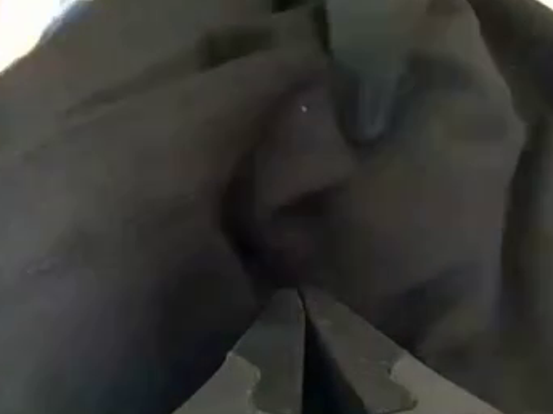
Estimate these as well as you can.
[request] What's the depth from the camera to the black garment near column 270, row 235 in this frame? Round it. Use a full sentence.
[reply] The camera is separated from the black garment near column 270, row 235 by 0.11 m.
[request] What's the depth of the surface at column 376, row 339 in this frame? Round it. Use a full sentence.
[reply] The camera is separated from the surface at column 376, row 339 by 0.08 m.
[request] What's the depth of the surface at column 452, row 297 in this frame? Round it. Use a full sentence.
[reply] The camera is separated from the surface at column 452, row 297 by 0.12 m.
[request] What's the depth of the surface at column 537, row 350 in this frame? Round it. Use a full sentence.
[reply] The camera is separated from the surface at column 537, row 350 by 0.12 m.
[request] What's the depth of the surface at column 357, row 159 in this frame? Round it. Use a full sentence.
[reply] The camera is separated from the surface at column 357, row 159 by 0.12 m.
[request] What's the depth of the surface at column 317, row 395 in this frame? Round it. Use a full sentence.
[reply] The camera is separated from the surface at column 317, row 395 by 0.08 m.
